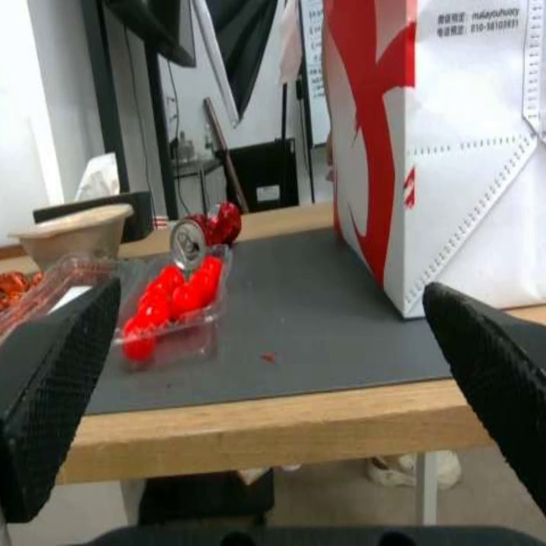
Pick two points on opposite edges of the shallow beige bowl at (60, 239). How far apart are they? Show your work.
Actual size ≈ 14.8 cm
Edges: (23, 246), (122, 230)
Size in pixels = sqrt((122 - 23)^2 + (246 - 230)^2) = 100 px
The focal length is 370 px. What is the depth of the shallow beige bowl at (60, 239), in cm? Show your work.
Distance from the camera = focal length * actual size / size in pixels = 370 * 14.8 / 100 = 54.8 cm
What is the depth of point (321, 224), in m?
0.63
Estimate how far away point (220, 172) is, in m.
2.60
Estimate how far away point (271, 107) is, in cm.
269.3
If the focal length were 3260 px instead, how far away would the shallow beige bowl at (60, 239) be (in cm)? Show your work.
Distance from the camera = focal length * actual size / size in pixels = 3260 * 14.8 / 100 = 482.5 cm
